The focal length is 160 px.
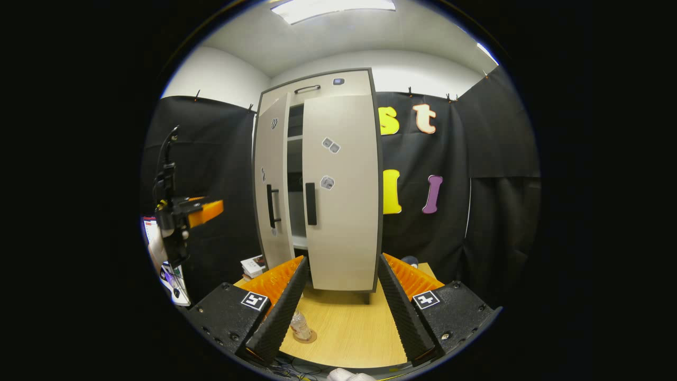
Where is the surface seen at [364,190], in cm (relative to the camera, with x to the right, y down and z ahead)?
(7.2, -4.2, 45.5)

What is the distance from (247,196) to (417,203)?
1287 millimetres

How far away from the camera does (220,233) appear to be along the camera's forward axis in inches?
36.88

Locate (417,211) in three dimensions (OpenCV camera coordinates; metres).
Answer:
(0.523, 0.065, 0.970)

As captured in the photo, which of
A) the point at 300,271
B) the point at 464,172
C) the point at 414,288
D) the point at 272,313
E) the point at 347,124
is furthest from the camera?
the point at 464,172

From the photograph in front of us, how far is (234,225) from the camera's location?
1.054m

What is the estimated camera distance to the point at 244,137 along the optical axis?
3.543 ft

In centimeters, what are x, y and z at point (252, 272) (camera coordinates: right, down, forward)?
(-43.0, 39.1, 62.6)

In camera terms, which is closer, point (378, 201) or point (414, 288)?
point (414, 288)

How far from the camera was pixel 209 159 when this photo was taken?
82.9cm

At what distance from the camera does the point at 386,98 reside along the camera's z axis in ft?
2.885

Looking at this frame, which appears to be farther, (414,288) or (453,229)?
(453,229)

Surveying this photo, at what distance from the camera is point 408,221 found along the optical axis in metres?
0.989

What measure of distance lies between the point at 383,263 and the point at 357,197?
0.338 m

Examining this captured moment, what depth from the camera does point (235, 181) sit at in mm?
1062

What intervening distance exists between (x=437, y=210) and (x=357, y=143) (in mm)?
846

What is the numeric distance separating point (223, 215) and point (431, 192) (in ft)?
4.961

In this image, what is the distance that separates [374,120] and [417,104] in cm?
84.8

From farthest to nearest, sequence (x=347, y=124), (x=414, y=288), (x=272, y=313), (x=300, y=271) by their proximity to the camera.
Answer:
(x=347, y=124)
(x=300, y=271)
(x=414, y=288)
(x=272, y=313)

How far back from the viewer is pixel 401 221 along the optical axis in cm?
99.6

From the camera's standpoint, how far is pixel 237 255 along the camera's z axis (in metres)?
1.043

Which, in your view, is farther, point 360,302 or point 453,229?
point 453,229

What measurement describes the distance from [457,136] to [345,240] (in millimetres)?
1174
